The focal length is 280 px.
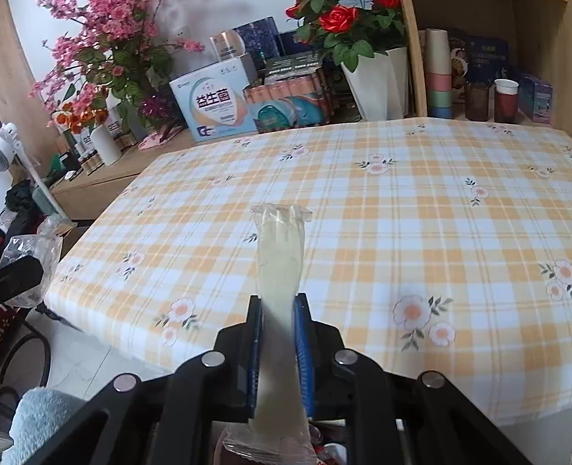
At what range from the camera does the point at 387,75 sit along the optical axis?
1.764 feet

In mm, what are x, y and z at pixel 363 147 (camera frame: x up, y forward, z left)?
(166, 522, -150)

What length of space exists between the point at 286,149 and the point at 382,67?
28.8 cm

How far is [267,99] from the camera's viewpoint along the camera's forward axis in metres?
0.665

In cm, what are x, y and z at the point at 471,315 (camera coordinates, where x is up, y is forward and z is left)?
(-8.0, 22.8, -18.3)

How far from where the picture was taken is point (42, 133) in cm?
135.1

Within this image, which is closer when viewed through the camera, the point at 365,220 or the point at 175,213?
the point at 365,220

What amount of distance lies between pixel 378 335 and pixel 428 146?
38.3 centimetres

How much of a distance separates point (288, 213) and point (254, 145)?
0.548 meters

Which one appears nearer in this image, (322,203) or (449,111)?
(322,203)

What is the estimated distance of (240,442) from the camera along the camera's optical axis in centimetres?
9.5

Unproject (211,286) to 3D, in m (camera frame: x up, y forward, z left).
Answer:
(-0.069, 0.350, 0.095)

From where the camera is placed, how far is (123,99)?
1001mm

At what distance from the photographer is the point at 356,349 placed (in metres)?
0.243

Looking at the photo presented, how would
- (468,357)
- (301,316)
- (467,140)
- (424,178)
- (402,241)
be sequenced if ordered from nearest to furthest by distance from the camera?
(301,316) → (468,357) → (402,241) → (424,178) → (467,140)

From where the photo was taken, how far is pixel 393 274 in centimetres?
29.3

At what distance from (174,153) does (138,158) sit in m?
0.362

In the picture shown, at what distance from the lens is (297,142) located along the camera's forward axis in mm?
606

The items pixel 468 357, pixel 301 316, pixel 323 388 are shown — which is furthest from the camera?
pixel 468 357

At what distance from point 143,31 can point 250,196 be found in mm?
927

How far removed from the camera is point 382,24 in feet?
1.446

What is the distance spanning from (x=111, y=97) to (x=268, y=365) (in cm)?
143.2

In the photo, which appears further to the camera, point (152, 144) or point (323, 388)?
point (152, 144)
